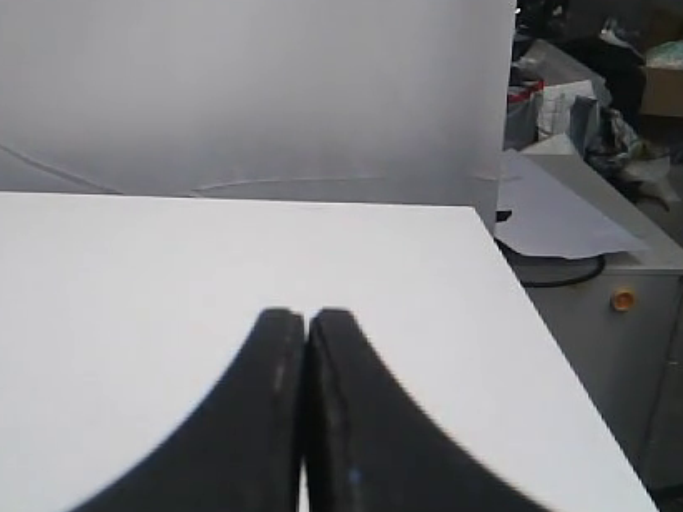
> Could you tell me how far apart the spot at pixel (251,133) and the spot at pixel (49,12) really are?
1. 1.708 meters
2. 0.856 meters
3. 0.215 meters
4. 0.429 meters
3. 0.215 meters
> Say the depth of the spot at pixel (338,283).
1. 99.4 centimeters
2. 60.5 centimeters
2. 60.5 centimeters
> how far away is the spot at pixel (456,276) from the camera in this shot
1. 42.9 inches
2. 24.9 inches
2. 24.9 inches
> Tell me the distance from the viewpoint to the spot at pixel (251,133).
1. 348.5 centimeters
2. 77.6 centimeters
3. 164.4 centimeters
2. 77.6 centimeters
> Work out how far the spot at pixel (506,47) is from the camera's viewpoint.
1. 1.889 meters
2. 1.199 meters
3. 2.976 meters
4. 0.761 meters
4. 0.761 meters
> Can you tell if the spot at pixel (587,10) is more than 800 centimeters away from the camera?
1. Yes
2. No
2. No
